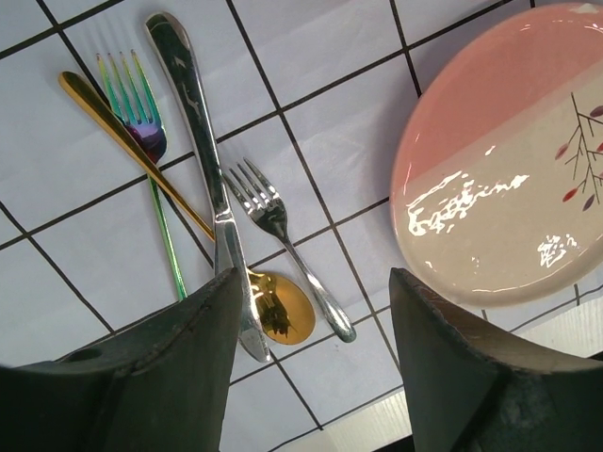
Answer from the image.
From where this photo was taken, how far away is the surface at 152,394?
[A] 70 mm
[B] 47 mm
[A]
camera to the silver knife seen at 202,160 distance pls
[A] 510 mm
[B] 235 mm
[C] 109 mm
[B]
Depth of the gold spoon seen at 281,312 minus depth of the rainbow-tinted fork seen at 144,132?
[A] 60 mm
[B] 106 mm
[A]
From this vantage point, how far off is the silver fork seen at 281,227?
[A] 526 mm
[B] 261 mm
[B]
